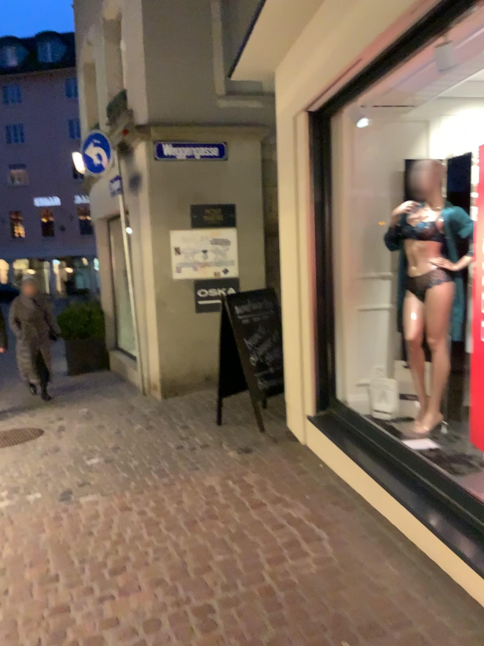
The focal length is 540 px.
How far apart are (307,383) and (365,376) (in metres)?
0.44

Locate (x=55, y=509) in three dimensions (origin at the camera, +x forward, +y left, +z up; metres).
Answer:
(3.44, 1.19, -1.24)

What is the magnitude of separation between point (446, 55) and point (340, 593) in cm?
265

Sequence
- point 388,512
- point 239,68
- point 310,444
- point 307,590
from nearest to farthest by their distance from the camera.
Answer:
point 307,590 < point 388,512 < point 310,444 < point 239,68

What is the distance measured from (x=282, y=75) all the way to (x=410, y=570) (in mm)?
3488

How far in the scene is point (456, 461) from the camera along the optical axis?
11.0 feet

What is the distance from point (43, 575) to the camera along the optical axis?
8.69 ft

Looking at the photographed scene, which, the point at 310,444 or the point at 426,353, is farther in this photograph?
the point at 310,444

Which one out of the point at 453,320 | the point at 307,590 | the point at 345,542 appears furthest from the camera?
the point at 453,320

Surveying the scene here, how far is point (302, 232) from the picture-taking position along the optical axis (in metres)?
4.05

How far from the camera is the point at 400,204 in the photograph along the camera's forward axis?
11.7ft

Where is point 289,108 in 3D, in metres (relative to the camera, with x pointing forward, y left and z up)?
(4.02, -0.37, 1.55)

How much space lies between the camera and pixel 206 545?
2.77m

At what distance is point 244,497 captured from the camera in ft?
11.1

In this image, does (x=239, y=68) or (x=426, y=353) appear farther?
(x=239, y=68)

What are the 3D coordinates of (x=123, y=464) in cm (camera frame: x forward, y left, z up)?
(420, 91, -115)

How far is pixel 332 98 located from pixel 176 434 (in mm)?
3105

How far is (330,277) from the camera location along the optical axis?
4047mm

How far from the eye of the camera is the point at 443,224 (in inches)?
134

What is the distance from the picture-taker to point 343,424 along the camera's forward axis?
3.75 m

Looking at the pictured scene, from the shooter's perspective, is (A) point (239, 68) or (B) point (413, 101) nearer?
(B) point (413, 101)

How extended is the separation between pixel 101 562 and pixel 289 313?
238cm

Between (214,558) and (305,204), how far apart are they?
251cm
